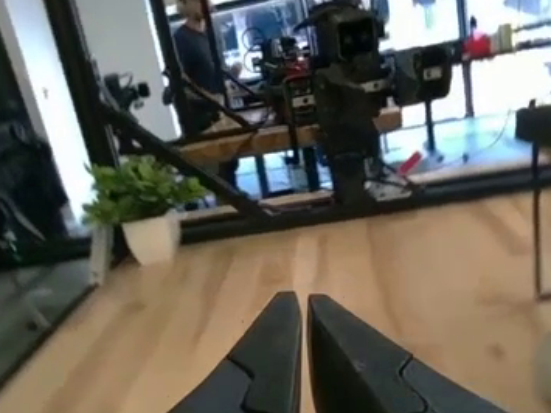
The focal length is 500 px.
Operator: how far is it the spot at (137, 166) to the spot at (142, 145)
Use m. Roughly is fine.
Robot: Roughly 0.08 m in a straight line.
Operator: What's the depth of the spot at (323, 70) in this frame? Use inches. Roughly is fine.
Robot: Maybe 22 in.
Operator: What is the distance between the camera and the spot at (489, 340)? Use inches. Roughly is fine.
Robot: It's roughly 16 in from the lens.
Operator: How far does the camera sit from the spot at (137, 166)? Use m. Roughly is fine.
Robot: I'd say 0.72 m.
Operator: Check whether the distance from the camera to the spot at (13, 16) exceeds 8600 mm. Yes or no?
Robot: no
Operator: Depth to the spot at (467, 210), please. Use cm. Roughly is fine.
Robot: 72 cm or so.
